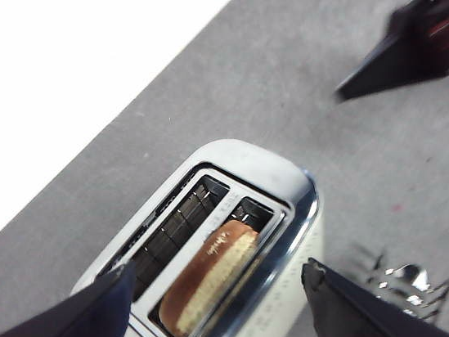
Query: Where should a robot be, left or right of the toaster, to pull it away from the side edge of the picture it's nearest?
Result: Left
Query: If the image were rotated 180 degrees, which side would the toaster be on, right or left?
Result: Left
